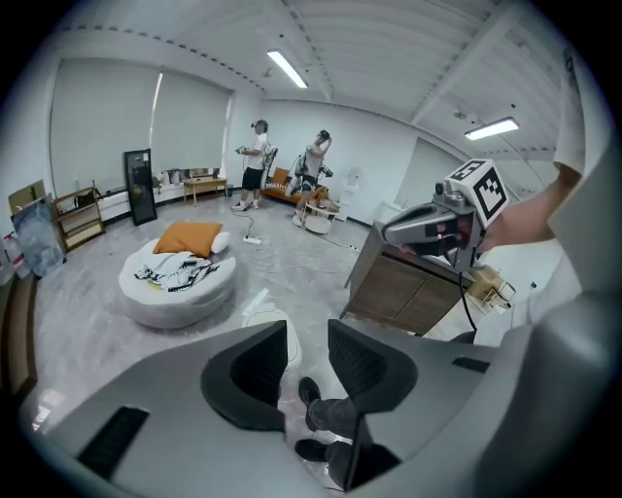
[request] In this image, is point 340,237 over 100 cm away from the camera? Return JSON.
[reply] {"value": true}
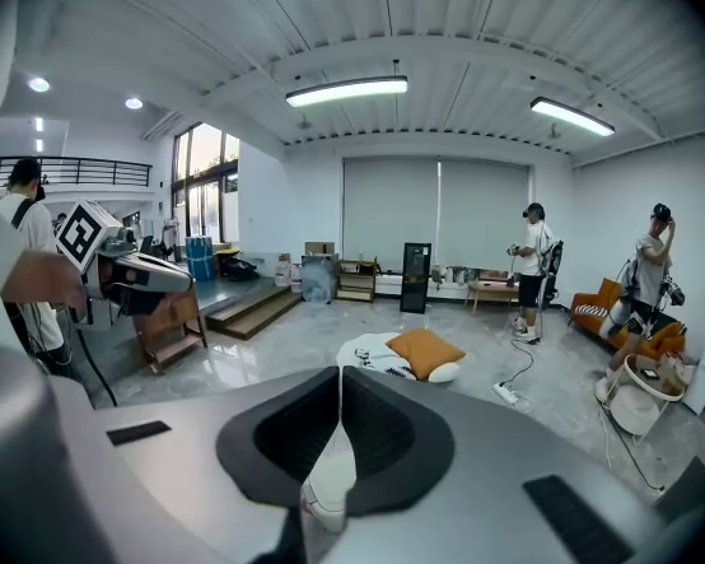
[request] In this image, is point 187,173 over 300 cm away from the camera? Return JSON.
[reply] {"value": true}
